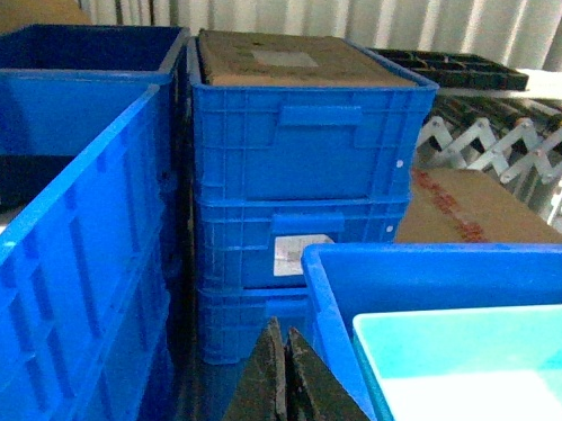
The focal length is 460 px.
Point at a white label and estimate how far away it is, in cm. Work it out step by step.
Pixel: (276, 59)
Opposite edges: (254, 57), (313, 60)
Span in pixels = sqrt((313 - 254)^2 + (60 - 57)^2) = 59 px
True span ≈ 9.6 cm
Distance from the camera = focal length * true span / span in pixels = 460 * 9.6 / 59 = 74.8 cm
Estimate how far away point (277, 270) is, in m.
0.703
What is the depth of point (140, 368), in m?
0.559
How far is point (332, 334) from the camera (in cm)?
38.5
